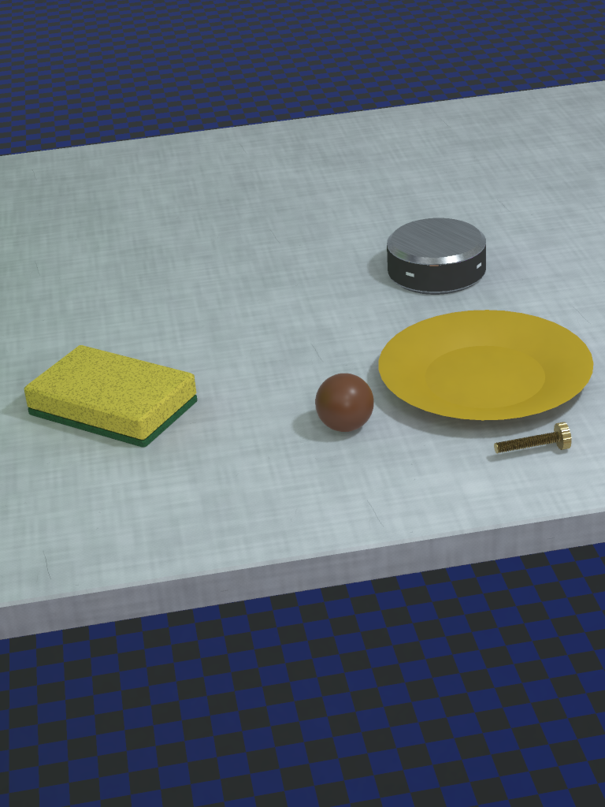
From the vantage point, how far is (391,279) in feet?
4.041

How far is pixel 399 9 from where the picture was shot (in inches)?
153.34

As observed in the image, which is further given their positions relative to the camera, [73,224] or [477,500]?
[73,224]

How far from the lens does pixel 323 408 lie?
3.363ft

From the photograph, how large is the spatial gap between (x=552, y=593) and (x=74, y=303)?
846mm

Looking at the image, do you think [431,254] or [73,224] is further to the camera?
[73,224]

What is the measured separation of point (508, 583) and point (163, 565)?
3.261ft

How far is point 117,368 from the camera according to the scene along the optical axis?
109.4 centimetres

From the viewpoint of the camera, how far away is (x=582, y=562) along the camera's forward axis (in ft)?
6.146

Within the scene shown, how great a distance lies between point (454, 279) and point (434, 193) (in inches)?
8.22

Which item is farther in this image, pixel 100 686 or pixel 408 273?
pixel 100 686

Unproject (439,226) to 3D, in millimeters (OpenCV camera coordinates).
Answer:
(119, -154, 1244)

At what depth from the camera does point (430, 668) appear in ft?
5.654

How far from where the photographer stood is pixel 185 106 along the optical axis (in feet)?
11.075

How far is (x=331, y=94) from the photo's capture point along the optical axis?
11.103 ft

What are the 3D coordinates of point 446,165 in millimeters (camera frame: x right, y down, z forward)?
(145, -240, 1442)

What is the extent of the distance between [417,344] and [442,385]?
0.174ft
